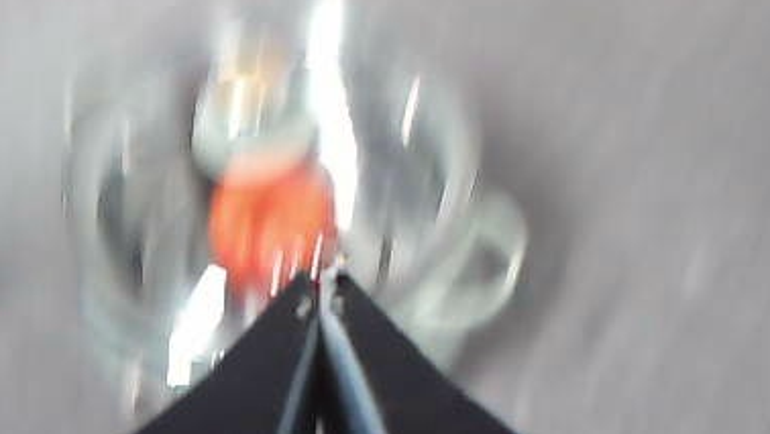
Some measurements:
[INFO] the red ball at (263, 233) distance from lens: 53.3 centimetres
